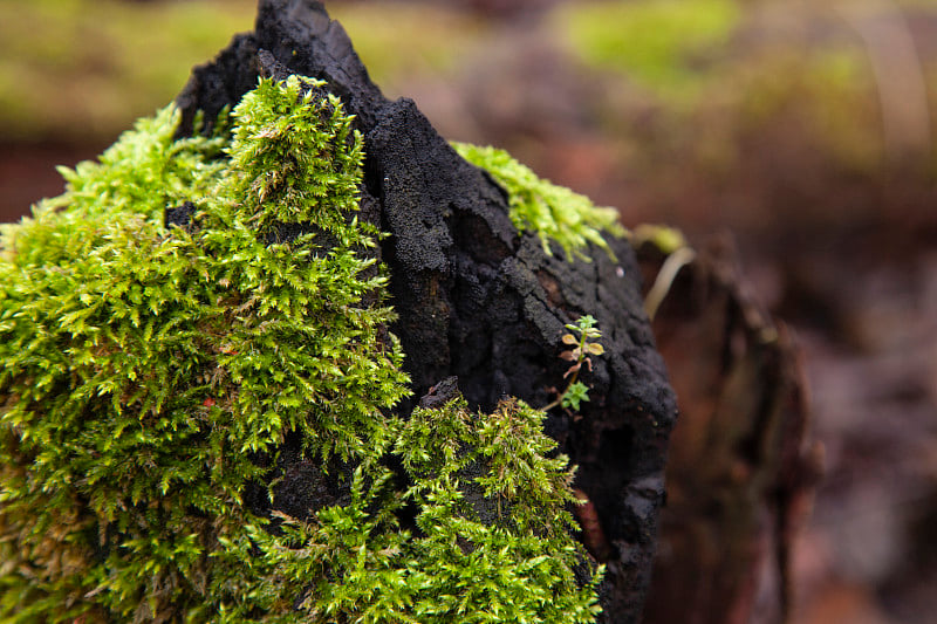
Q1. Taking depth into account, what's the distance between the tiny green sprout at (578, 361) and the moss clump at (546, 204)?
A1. 27 mm

